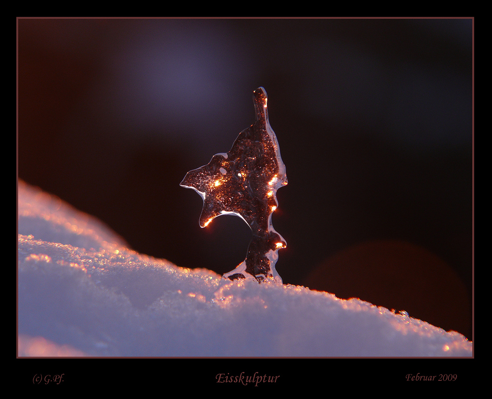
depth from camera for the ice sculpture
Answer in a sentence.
I'd say 0.09 metres.

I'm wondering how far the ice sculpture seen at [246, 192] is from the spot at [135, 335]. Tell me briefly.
Just about 0.04 metres.

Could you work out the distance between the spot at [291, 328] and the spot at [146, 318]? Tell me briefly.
About 0.03 metres apart.

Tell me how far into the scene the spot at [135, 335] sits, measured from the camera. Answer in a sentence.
It's roughly 0.07 metres from the lens.

